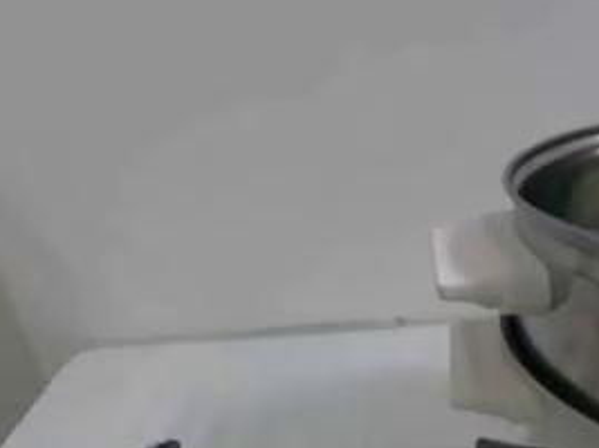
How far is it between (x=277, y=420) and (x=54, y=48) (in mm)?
378

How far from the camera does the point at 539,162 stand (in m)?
0.386

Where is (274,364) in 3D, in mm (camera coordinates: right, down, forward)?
(-23, 128, 663)

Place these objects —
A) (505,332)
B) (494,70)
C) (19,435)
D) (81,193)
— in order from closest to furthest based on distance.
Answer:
(505,332)
(19,435)
(494,70)
(81,193)

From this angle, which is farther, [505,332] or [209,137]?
[209,137]

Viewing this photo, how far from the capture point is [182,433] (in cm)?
56.9

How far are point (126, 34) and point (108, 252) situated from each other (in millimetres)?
204

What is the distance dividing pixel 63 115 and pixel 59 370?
26.4cm

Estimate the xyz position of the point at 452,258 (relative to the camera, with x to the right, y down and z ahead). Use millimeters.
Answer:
(67, 16, 327)

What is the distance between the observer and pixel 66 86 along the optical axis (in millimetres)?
669

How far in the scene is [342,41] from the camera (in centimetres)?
64.0

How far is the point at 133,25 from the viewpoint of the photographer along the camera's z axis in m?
0.650

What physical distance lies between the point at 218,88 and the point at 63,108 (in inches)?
5.68

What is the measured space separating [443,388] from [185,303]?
0.888ft

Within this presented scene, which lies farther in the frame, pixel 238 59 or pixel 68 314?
pixel 68 314

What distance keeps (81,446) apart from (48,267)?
21.7cm

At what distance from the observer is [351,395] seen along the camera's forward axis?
592 millimetres

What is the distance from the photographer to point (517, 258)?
305 millimetres

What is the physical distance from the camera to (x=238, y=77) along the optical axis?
2.151ft

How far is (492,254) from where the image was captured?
31.6cm

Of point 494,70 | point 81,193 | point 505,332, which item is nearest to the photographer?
point 505,332

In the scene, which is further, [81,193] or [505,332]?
[81,193]

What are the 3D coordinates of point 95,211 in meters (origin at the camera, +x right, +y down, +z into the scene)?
(-0.194, -0.011, 0.701)
